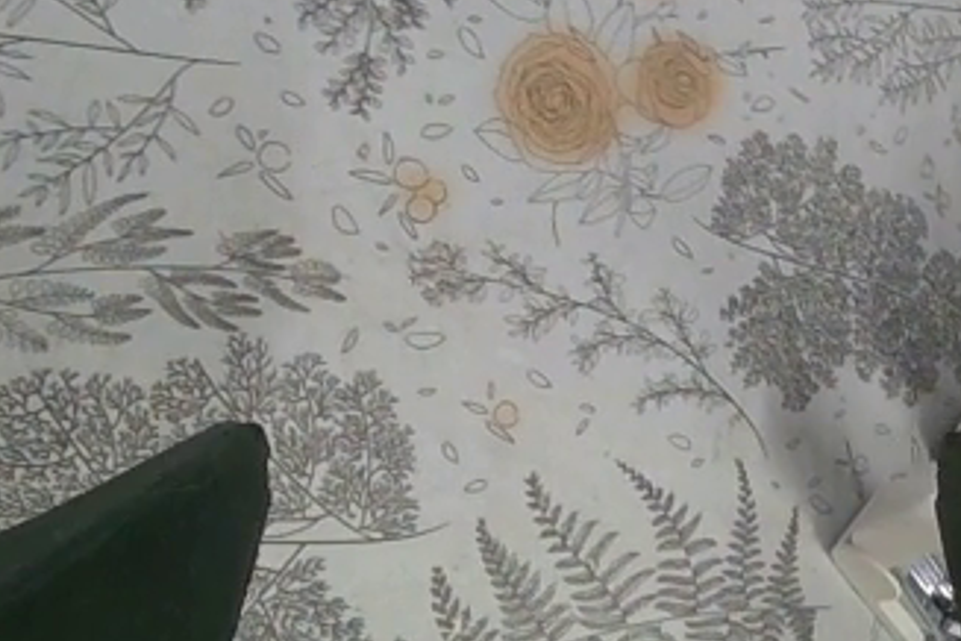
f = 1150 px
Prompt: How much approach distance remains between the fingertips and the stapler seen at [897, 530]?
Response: The stapler seen at [897, 530] is 0.087 meters ahead.

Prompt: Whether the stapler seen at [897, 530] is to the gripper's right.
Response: yes

